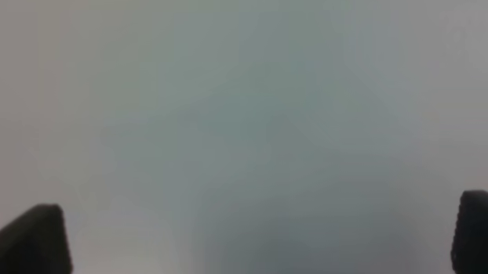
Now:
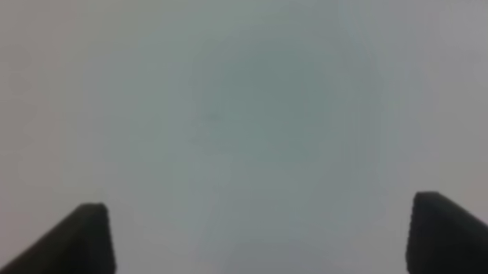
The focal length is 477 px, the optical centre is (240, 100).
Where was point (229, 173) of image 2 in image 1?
[207, 185]
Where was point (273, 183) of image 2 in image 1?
[253, 195]
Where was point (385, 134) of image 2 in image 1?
[373, 131]
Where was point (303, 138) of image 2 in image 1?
[285, 140]
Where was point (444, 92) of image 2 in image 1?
[438, 78]
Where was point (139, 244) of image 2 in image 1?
[115, 272]
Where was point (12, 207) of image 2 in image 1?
out of view
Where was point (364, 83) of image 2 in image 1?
[353, 69]
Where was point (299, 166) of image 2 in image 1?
[281, 174]
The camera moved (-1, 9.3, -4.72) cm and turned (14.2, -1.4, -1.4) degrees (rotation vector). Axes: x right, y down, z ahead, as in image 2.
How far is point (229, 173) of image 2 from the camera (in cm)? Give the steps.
Match in image 1: (207, 185)
Lens distortion: small
Corrected for the turn = (207, 185) rotated by (-14.2, 1.4, 1.4) degrees = (213, 314)
Shift in y = 314 - 173 = 141 px
Pixels from centre = 314 - 100 = 214 px
Depth = (focal length * move down - pixels from centre * move ahead) / shift = (477 * 9.3 - 214 * (-4.72)) / 141 = (4436.1 - (-1010.08)) / 141 = 5446.18 / 141 = 38.6 cm
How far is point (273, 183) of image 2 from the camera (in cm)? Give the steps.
Match in image 1: (253, 195)
Lens distortion: small
Corrected for the turn = (253, 195) rotated by (-14.2, 1.4, 1.4) degrees = (262, 328)
Shift in y = 328 - 183 = 145 px
Pixels from centre = 328 - 100 = 228 px
Depth = (focal length * move down - pixels from centre * move ahead) / shift = (477 * 9.3 - 228 * (-4.72)) / 145 = (4436.1 - (-1076.16)) / 145 = 5512.26 / 145 = 38.0 cm
